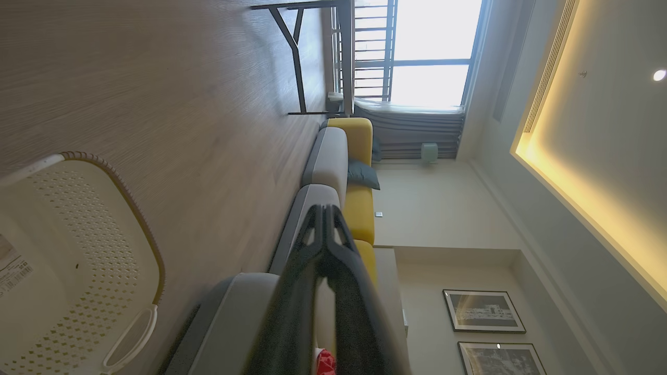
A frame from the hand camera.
### Tell me how far into the scene the spot at (420, 152) sits, measured from the camera. [m] Round it.
about 4.1m

### Which lies at the greater depth: the spot at (258, 264) or the spot at (182, 265)?
the spot at (258, 264)

### Say which is nearer to the lens: the spot at (436, 311) or the spot at (155, 43).
the spot at (155, 43)

